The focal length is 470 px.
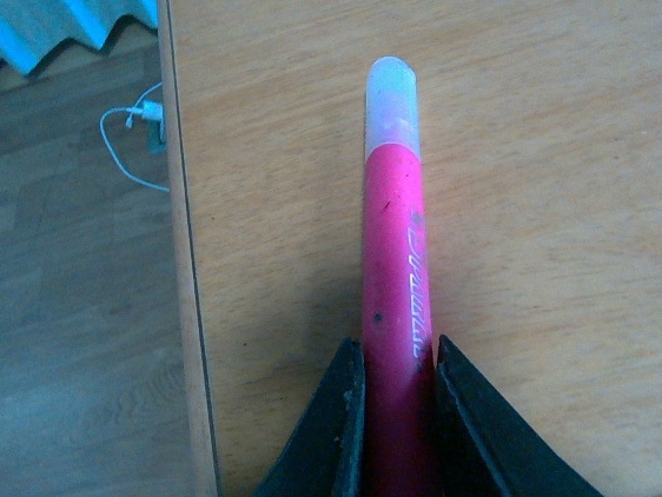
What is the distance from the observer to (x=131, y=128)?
3.260ft

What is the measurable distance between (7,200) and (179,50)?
942mm

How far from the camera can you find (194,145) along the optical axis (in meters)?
0.171

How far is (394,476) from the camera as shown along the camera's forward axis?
0.078m

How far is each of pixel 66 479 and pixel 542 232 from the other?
0.743 meters

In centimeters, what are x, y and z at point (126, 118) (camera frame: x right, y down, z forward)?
(-43.0, -27.4, 101.1)

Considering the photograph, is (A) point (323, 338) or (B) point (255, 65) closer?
(A) point (323, 338)

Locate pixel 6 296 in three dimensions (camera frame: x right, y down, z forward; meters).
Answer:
(-0.569, 0.084, 0.832)

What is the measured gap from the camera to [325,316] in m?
0.124

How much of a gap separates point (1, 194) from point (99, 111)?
0.261m

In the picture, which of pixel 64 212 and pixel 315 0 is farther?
pixel 64 212

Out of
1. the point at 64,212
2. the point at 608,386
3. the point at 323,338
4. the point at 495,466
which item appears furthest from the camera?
the point at 64,212

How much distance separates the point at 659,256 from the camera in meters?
0.113

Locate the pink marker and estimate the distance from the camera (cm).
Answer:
[394, 272], 10.0 cm

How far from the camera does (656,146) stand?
0.131 metres

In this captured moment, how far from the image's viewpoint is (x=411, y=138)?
0.388 feet

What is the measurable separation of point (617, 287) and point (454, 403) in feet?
0.204

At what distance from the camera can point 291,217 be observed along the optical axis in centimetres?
14.4
